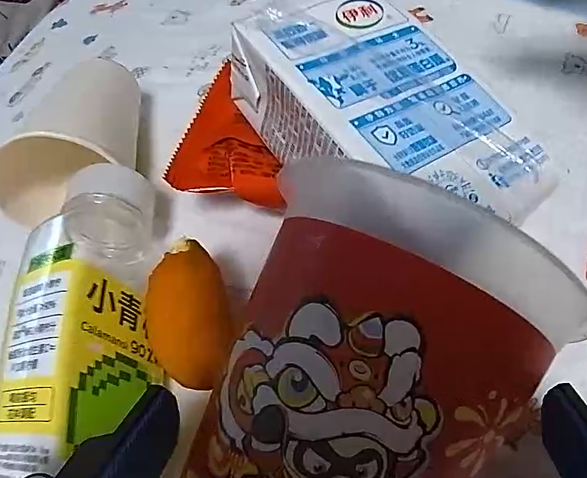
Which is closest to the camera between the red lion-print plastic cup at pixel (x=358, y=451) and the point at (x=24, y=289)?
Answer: Closer: the red lion-print plastic cup at pixel (x=358, y=451)
